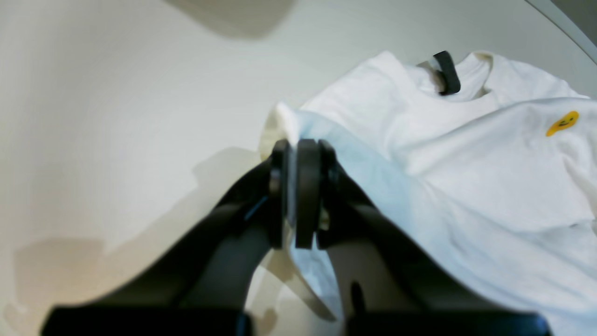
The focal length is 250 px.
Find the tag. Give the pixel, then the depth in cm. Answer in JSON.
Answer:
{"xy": [448, 71], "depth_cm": 26.1}

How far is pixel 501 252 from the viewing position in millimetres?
224

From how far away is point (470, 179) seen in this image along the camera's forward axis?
0.774 ft

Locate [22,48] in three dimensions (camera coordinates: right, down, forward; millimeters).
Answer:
(-204, -89, 179)

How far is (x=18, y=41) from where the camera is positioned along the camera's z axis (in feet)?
0.587

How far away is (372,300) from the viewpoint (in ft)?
0.219

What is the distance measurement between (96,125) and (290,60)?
165mm

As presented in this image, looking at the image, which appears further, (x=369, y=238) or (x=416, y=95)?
(x=416, y=95)

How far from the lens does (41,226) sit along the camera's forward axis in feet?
0.512

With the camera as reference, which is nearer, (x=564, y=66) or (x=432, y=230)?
(x=432, y=230)

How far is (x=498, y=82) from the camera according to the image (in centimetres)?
27.7

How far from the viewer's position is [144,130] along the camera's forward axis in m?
0.188

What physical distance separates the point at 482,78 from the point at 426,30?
0.088 meters

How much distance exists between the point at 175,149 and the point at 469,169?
0.257 m

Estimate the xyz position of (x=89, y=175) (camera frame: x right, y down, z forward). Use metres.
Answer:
(-0.145, 0.003, 0.170)

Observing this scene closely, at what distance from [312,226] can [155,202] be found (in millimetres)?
135

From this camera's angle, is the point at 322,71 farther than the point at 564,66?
No

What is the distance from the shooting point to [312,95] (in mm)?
236
